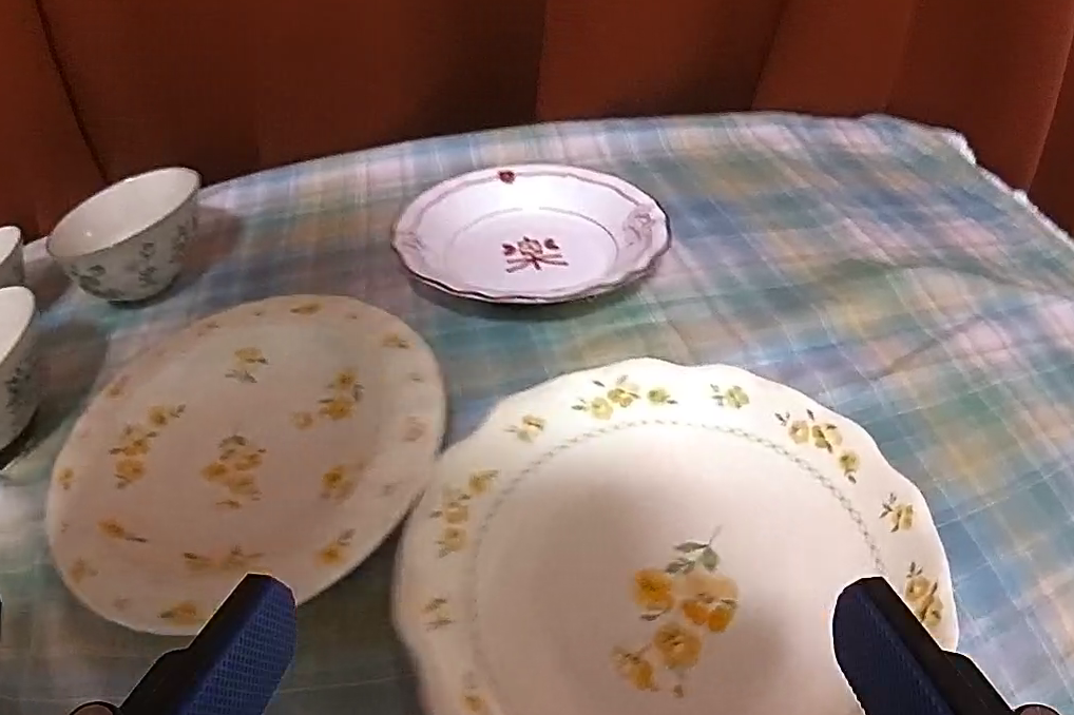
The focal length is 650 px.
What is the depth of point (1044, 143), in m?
0.62
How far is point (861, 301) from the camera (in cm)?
39.8
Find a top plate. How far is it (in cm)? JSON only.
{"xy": [523, 233], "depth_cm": 44.1}
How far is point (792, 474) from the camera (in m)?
0.28
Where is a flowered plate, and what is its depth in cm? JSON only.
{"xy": [622, 571], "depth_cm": 25.4}
